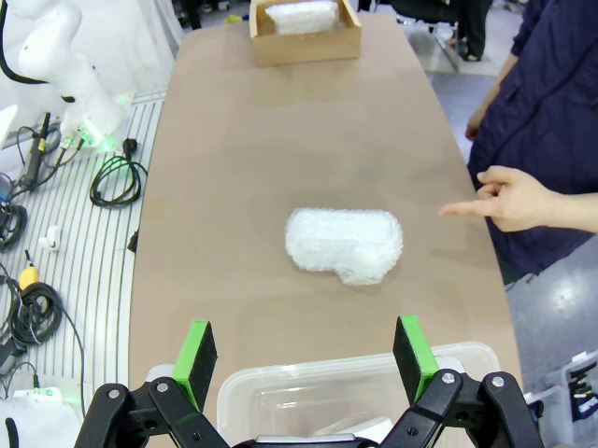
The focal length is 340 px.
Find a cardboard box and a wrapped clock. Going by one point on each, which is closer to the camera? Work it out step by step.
Cardboard box: at (304, 45), depth ~ 67.1 cm
Wrapped clock: at (342, 245), depth ~ 43.7 cm
Comparison: 43.7 < 67.1
Closer: wrapped clock
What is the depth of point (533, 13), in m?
0.409
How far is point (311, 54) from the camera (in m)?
0.695
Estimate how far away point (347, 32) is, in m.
0.645
